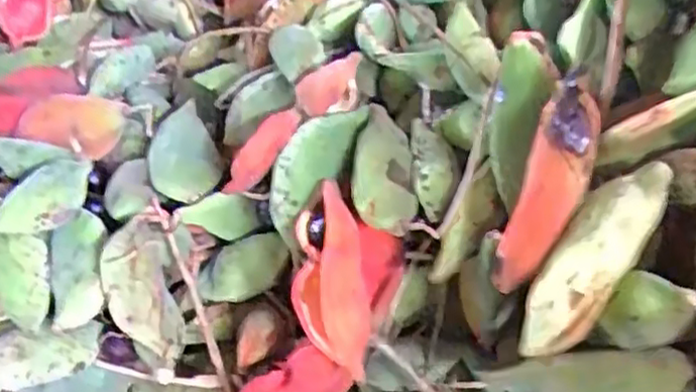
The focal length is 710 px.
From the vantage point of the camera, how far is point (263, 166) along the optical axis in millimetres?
455

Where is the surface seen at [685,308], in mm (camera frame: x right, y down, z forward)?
(148, 49, 313)

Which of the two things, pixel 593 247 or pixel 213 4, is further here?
pixel 213 4

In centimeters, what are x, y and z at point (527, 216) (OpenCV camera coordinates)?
(8.7, 1.0, 34.8)

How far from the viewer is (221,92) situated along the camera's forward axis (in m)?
0.541

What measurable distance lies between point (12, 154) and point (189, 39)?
8.19 inches

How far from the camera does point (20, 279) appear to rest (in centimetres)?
41.9

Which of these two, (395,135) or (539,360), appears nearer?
(539,360)

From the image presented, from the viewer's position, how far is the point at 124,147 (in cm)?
55.0

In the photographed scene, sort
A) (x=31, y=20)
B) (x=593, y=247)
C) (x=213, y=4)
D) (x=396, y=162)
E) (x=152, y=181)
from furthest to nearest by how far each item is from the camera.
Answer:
(x=213, y=4)
(x=31, y=20)
(x=152, y=181)
(x=396, y=162)
(x=593, y=247)

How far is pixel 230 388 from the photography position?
44.4 cm

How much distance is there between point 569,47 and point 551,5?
0.141 ft

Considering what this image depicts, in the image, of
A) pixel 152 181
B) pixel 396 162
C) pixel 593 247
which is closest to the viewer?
pixel 593 247

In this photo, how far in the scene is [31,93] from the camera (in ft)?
1.818

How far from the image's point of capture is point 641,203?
1.062 feet

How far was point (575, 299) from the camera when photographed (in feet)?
1.077

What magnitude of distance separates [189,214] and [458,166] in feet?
0.601

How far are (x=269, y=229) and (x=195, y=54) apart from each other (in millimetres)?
231

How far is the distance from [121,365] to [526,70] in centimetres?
30.2

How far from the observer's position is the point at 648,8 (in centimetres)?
41.2

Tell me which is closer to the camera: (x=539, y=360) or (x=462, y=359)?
(x=539, y=360)

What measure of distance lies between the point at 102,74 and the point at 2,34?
0.355 ft

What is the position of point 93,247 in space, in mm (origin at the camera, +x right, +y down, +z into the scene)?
(-160, 32, 448)
